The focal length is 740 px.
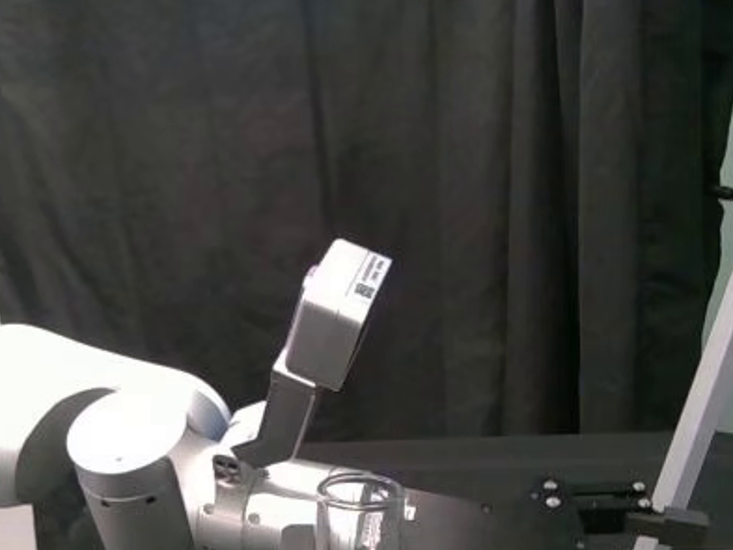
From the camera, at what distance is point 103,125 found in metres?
1.22

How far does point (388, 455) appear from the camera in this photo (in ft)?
2.26

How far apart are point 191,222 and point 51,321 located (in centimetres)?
31.9

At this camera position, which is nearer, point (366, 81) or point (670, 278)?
point (670, 278)

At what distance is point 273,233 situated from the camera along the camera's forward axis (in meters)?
1.20

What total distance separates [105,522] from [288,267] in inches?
34.29

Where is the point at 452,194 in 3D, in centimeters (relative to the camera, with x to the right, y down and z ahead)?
(12.5, -11.9, 111.0)

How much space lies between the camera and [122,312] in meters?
1.27

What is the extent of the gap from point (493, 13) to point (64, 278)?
0.83 m

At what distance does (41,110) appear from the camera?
1.22m

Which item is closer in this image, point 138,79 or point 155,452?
point 155,452

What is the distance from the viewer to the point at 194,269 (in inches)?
48.73

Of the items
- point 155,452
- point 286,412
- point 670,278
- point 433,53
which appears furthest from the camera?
point 433,53

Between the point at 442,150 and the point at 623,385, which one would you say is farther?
the point at 442,150

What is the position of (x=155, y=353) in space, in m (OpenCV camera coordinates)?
(-0.376, 0.140, 1.281)

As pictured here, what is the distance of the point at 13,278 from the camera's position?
1.26m

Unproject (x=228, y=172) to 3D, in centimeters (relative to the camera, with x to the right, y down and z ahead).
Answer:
(-22.7, -16.8, 119.3)

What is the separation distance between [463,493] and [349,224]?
625 millimetres

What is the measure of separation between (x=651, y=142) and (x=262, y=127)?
0.60 meters

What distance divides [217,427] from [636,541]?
297 mm

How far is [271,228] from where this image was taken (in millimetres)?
1199

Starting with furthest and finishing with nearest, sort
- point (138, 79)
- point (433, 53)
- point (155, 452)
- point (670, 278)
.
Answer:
point (138, 79) > point (433, 53) > point (670, 278) > point (155, 452)

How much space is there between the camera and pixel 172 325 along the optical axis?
4.156ft
